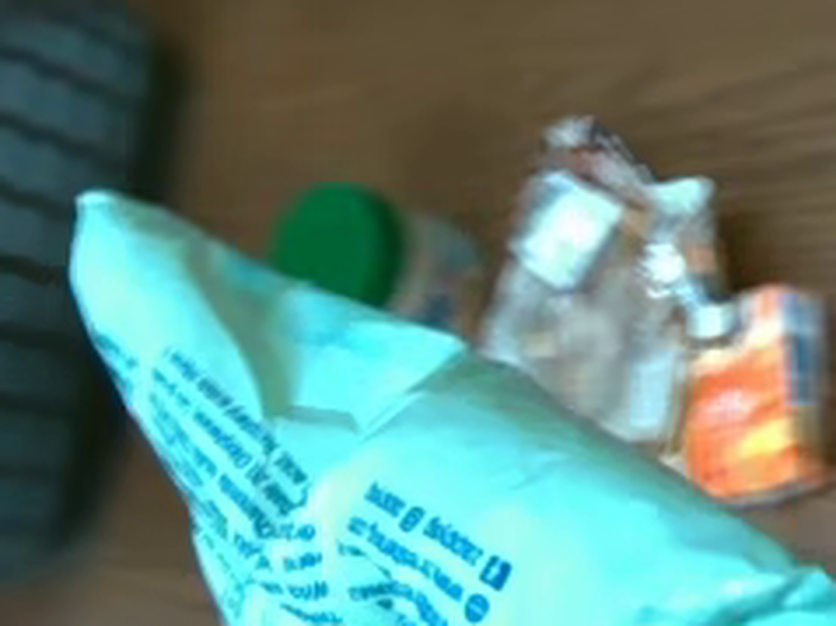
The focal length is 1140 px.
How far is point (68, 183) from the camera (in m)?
0.621
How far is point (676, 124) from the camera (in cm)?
49.2
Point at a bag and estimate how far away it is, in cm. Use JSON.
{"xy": [470, 571], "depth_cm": 8.0}
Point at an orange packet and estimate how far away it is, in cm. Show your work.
Pixel: (757, 452)
Edges: (751, 292), (756, 502)
Size in pixels = sqrt((756 - 751)**2 + (502 - 292)**2) = 210 px
True size ~ 7.6 cm
Distance = focal length * true size / size in pixels = 1140 * 7.6 / 210 = 41.3 cm
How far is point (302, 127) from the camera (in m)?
0.636
